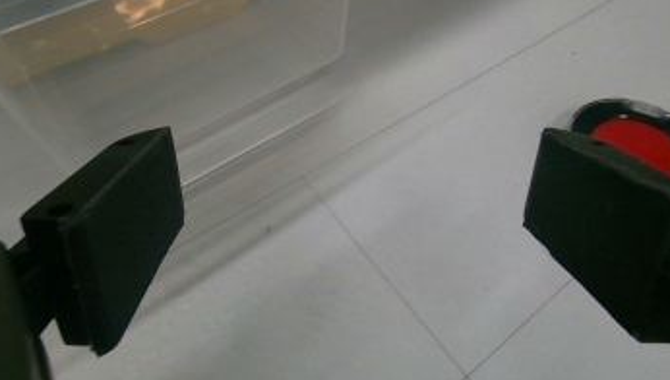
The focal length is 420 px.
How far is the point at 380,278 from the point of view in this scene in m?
0.151

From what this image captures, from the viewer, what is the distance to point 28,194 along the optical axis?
0.532ft

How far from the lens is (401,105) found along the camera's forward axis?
19.6cm

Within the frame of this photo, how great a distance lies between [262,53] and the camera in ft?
0.693

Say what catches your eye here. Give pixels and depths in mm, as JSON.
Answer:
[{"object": "red disc", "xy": [647, 144], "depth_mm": 181}]

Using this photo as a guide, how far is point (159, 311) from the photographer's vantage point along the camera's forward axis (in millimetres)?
141

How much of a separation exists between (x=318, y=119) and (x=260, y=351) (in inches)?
3.98

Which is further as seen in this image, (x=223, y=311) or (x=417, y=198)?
(x=417, y=198)

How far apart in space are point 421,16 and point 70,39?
7.10 inches

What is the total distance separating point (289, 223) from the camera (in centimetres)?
16.1

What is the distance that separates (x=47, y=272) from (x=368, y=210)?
0.383ft

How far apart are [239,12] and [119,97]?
0.266 ft

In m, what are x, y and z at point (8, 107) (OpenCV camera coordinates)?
(-0.144, -0.036, 0.181)

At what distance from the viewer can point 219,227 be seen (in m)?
0.159

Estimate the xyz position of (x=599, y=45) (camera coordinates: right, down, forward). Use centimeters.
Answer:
(14.3, -7.8, 22.8)

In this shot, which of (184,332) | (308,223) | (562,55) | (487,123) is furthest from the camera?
(562,55)

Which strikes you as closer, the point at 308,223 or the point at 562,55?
the point at 308,223

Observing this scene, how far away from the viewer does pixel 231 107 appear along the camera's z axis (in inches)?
7.51
